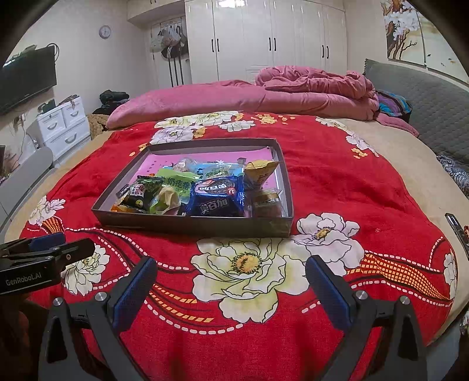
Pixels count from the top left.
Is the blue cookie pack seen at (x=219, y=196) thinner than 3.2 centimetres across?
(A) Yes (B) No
B
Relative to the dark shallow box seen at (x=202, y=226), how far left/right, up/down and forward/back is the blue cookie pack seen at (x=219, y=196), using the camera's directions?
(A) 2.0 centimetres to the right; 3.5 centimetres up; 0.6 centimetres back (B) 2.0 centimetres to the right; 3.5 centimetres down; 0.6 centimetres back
A
